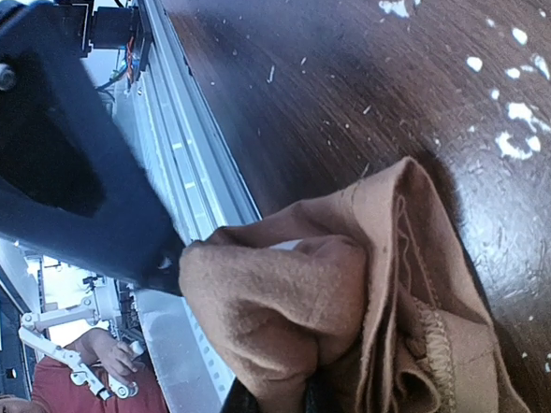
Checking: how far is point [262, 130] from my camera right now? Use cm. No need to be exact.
~14 centimetres
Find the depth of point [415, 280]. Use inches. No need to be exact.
~3 inches
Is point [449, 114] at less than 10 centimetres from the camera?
yes
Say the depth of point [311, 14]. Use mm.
~102 millimetres
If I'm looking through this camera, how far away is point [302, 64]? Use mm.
~109 millimetres
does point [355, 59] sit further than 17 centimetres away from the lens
no
